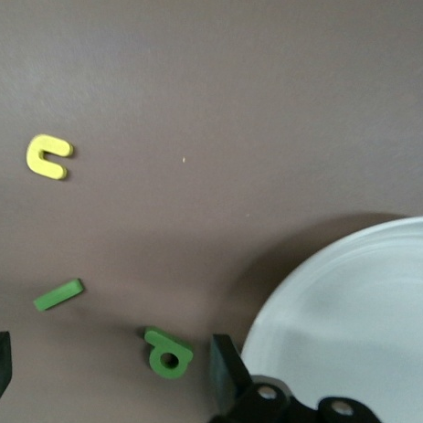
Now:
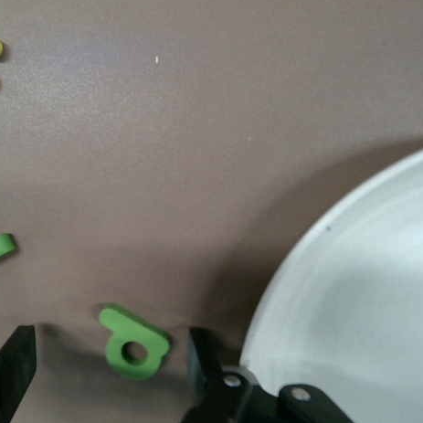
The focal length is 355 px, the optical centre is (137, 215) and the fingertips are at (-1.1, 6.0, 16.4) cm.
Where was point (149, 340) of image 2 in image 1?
[178, 351]
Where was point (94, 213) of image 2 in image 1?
[139, 263]
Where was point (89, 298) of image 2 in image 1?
[136, 323]
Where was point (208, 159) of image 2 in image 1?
[219, 227]
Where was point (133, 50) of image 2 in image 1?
[167, 152]
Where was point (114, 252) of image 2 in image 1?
[154, 290]
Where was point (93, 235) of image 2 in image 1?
[139, 278]
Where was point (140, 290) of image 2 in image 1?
[171, 315]
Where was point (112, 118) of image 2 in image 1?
[152, 197]
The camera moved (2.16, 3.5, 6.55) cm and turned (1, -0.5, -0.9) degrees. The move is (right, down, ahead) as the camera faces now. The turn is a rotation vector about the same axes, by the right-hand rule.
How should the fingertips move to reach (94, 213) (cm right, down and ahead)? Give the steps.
Same point in image 1: (139, 263)
Lens distortion: small
With the camera's turn undone = (139, 263) rotated by (-1, 0.5, 0.9) degrees = (141, 269)
Disparity in y = 269 - 213 = 56 px
Pixels from centre = 269 - 215 = 54 px
Depth = (focal length × move down - pixels from centre × move ahead) / disparity = (355 × 3.5 - 54 × 6.55) / 56 = (1242.5 - 353.7) / 56 = 888.8 / 56 = 15.9 cm
Right of the camera = (x - centre x) × depth / focal length = (94 - 137) × 15.9 / 355 = -1.9 cm
Down from the camera = (y - centre y) × depth / focal length = (213 - 215) × 15.9 / 355 = -0.1 cm
From the fingertips = (right, down, depth) - fingertips = (-1.9, -0.1, 15.9) - (-1.1, 6.0, 16.4) = (-0.8, -6.1, -0.5) cm
If I closed now, would that point be between the fingertips? no
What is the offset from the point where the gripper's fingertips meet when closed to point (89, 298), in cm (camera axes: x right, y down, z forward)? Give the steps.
Same point in image 1: (136, 323)
Lens distortion: small
With the camera's turn undone = (136, 323) rotated by (-1, 0.5, 0.9) degrees = (137, 330)
Disparity in x = 137 - 89 = 48 px
Pixels from centre = 137 - 137 = 0 px
Depth = (focal length × move right - pixels from centre × move ahead) / disparity = (355 × 2.16 - 0 × 6.55) / 48 = (766.8 - 0) / 48 = 766.8 / 48 = 16.0 cm
Right of the camera = (x - centre x) × depth / focal length = (89 - 137) × 16.0 / 355 = -2.2 cm
Down from the camera = (y - centre y) × depth / focal length = (298 - 215) × 16.0 / 355 = 3.7 cm
From the fingertips = (right, down, depth) - fingertips = (-2.2, 3.7, 16.0) - (-1.1, 6.0, 16.4) = (-1.1, -2.3, -0.4) cm
If I closed now, would that point be between the fingertips? no
